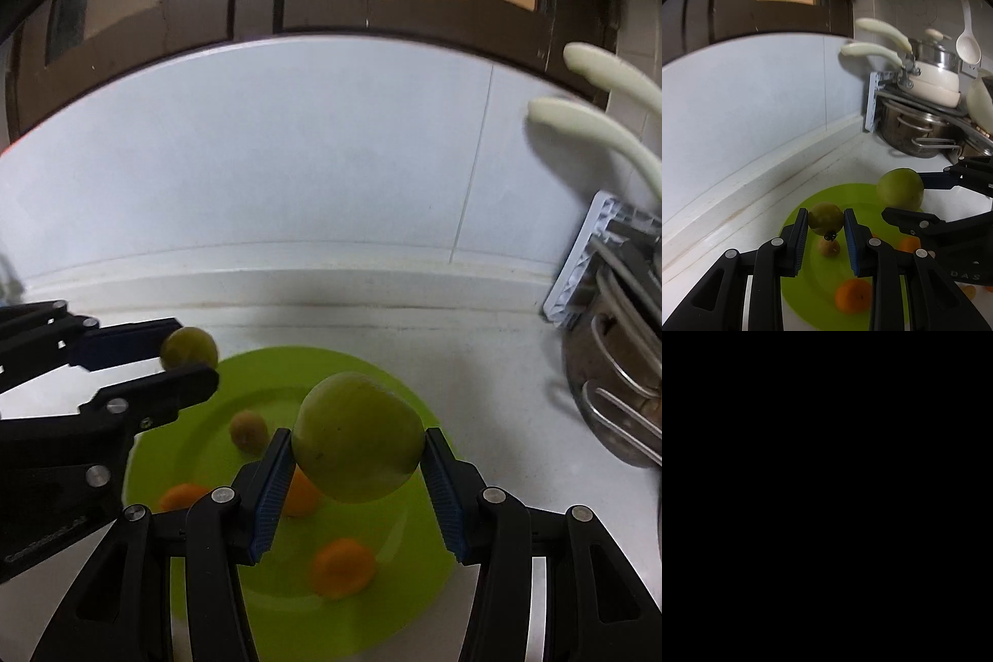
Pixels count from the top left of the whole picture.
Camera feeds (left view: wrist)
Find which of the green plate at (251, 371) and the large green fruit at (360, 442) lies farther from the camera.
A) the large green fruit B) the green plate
B)
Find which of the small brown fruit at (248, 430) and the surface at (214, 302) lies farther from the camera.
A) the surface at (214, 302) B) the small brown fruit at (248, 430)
A)
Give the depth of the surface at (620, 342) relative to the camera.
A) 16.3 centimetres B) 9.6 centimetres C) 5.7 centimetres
A)
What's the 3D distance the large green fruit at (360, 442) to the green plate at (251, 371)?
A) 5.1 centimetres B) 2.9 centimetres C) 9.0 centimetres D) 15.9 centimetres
D)
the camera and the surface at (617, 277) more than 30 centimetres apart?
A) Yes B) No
B)
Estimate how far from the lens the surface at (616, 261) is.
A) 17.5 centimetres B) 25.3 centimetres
A)
